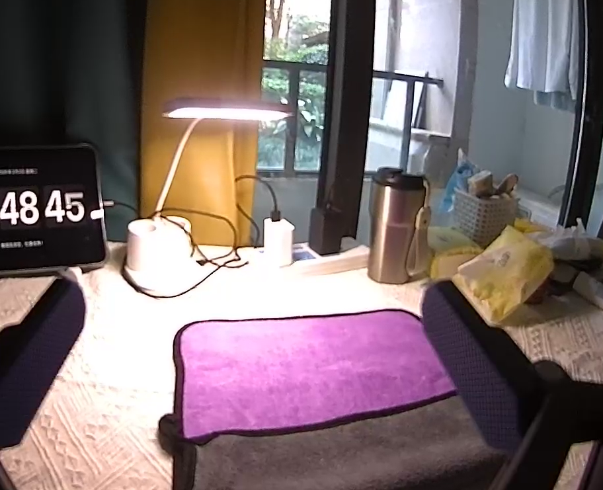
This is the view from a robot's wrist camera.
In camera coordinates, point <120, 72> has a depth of 49.3 centimeters.
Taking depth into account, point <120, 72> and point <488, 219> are 63.7 centimeters apart.
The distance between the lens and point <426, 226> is 57.2 centimeters.
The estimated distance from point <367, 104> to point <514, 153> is 213.3 centimeters.
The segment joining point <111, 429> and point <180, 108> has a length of 30.3 centimeters.
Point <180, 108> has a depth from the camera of 36.0 centimeters.
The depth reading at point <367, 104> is 73.5 centimeters.
